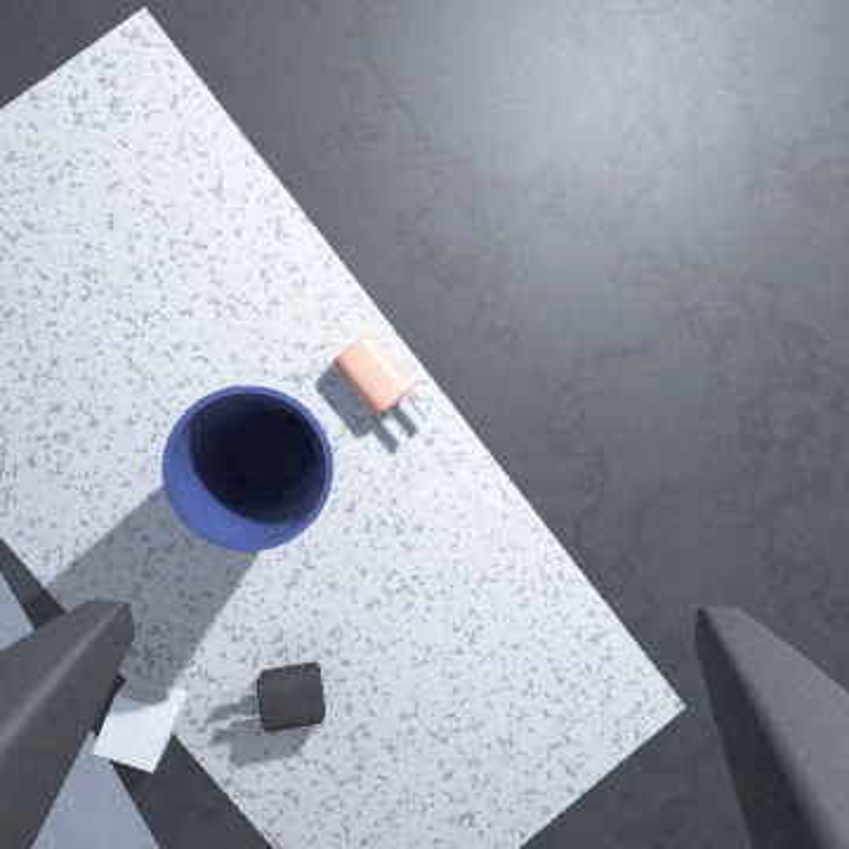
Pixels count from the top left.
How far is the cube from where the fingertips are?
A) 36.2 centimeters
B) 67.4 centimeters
A
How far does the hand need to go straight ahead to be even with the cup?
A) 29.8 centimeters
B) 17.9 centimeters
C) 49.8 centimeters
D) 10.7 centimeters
A
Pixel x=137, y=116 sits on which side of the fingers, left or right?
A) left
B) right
A
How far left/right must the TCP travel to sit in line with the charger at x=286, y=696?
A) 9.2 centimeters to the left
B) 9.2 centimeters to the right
A
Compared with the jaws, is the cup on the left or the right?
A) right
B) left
B
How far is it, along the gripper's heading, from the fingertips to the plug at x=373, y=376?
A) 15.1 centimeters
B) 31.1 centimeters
B
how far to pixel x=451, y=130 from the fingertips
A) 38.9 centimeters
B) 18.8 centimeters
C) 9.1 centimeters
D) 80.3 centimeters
A
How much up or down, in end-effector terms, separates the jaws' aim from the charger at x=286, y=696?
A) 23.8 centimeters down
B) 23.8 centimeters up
A
